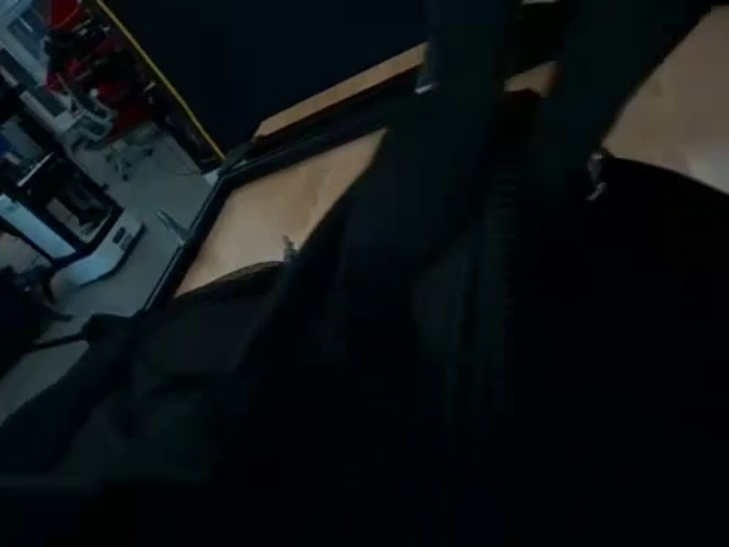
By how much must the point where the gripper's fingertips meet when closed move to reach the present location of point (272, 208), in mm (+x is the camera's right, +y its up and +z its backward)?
(-106, 93, -441)

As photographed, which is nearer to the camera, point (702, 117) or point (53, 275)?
point (702, 117)

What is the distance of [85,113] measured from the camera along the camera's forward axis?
3.920 m

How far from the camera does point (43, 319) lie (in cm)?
301.5

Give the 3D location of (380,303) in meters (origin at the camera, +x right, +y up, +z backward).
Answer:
(0.003, -0.006, -0.095)

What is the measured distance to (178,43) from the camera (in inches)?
49.80

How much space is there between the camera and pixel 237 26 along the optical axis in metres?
1.193

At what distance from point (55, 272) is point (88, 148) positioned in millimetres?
1296

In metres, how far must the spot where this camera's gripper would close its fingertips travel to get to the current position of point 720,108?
0.331

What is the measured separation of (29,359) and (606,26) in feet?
11.882

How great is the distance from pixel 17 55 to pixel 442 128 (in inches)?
174.04

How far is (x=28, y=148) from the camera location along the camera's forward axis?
295.3 centimetres

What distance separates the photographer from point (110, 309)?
2.830m

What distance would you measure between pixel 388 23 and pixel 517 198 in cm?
115.8

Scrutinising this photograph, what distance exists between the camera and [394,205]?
0.302 ft

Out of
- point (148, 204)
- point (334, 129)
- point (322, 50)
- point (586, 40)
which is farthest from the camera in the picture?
point (148, 204)

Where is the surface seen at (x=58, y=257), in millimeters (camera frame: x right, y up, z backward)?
(-2057, 108, -3136)

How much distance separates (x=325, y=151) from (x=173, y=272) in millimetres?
226

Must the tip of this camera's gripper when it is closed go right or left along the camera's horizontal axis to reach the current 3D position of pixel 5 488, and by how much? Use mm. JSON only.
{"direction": "left", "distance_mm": 27}

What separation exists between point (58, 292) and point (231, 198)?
3.472 metres

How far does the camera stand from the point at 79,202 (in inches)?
124.90

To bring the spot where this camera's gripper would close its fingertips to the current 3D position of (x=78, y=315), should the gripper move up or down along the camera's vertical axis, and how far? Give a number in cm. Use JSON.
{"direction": "down", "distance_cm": 24.7}

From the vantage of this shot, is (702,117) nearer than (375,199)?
No

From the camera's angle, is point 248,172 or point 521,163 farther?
point 248,172

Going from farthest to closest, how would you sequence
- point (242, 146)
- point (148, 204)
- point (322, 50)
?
point (148, 204) → point (322, 50) → point (242, 146)

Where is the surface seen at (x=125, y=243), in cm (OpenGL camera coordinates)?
(-165.3, 20.6, -326.8)

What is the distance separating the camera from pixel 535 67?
1.491 feet
